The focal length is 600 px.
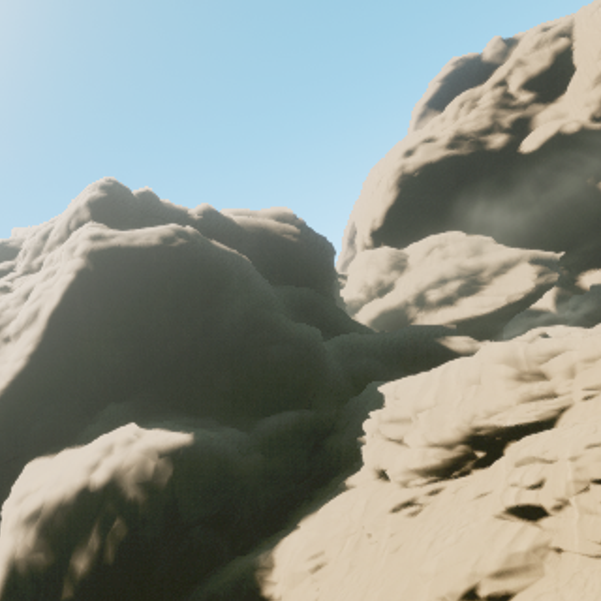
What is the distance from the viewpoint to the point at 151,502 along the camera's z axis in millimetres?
24228

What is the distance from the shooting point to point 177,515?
25.1 m

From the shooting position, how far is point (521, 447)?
60.4 ft

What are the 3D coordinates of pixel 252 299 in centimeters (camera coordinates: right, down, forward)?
(-403, -6, 4863)

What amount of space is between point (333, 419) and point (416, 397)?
1107cm

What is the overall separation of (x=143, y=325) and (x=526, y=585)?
2940 centimetres

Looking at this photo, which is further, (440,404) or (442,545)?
(440,404)

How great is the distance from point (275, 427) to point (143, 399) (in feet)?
28.0

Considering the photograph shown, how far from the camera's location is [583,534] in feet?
47.8

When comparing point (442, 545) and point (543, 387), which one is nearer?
point (442, 545)

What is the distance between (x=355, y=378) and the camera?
43.4 metres

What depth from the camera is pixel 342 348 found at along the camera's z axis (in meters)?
47.9

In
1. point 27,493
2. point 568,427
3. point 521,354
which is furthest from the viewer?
point 27,493

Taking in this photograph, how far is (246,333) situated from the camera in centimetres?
4257

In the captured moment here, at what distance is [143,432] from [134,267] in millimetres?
16547

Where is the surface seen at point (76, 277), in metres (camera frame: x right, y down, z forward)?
(-15.40, -1.58, 40.27)

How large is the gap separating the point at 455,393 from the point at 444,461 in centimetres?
371

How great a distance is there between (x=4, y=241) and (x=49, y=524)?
45440 millimetres

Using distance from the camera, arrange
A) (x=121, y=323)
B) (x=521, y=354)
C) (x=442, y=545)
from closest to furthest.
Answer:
(x=442, y=545) < (x=521, y=354) < (x=121, y=323)

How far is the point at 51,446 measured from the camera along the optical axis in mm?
31501

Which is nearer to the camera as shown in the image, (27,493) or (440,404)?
(440,404)

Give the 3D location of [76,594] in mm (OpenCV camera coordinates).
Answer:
(-8374, 10889, 22195)

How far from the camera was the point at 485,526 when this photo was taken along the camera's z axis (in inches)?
653
